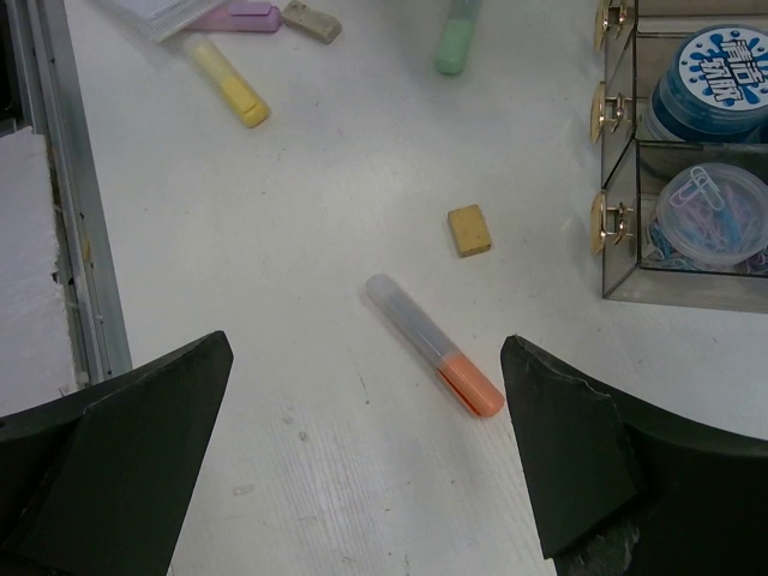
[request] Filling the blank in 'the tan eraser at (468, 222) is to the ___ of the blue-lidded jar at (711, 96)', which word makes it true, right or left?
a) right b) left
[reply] b)
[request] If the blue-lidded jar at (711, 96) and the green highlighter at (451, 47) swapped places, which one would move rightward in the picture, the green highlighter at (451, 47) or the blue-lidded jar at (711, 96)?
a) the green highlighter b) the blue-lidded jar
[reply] a)
